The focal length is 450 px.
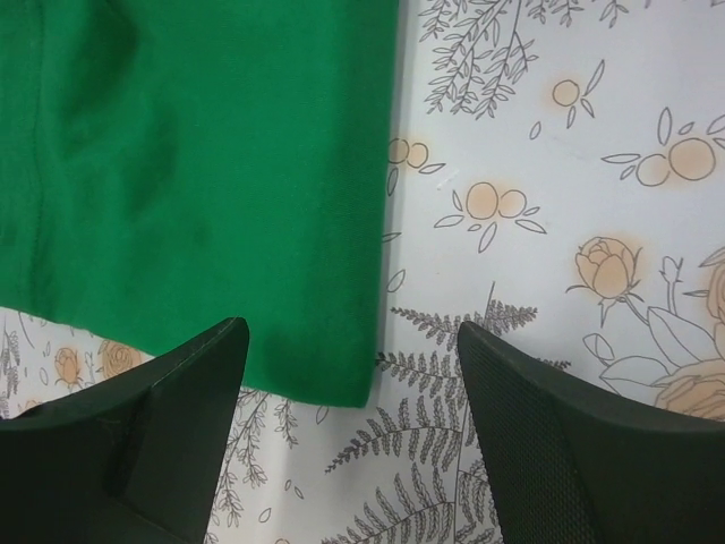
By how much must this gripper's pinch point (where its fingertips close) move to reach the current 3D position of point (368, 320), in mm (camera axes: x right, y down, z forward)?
(7, -2, 8)

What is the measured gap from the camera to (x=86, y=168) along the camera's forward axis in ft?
0.617

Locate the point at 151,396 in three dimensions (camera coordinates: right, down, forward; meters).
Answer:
(-0.038, 0.023, 0.084)

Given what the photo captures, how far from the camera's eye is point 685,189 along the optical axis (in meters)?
0.130

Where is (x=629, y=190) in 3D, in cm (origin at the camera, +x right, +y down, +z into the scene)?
(8.5, -2.6, 13.5)

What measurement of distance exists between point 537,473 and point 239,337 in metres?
0.093

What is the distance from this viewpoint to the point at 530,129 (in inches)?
5.78

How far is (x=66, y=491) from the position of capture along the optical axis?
0.060 meters

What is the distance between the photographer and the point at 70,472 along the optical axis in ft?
0.195

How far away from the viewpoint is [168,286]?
7.19 inches

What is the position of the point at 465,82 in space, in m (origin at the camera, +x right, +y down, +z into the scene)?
(0.039, -0.068, 0.156)

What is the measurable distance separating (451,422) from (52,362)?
0.690 feet

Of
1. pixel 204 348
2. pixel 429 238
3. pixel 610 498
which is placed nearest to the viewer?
pixel 610 498

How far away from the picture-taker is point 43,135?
0.195 metres

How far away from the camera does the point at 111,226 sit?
18.6 centimetres

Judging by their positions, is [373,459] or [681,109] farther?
[373,459]

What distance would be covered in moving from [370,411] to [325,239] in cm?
6.6

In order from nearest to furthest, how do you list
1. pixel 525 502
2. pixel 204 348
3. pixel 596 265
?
1. pixel 525 502
2. pixel 204 348
3. pixel 596 265

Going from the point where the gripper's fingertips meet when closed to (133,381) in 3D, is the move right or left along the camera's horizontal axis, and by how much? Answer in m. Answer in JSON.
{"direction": "left", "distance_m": 0.044}

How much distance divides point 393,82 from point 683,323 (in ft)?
0.405

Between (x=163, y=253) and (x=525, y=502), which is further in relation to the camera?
(x=163, y=253)

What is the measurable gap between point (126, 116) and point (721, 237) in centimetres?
22.4

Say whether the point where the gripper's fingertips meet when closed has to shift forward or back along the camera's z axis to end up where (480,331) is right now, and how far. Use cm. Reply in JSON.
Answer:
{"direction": "back", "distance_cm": 1.8}

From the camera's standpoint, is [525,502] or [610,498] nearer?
[610,498]

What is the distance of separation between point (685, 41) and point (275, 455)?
20.0cm

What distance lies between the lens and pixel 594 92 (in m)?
0.140

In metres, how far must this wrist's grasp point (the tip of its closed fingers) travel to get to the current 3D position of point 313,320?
0.016
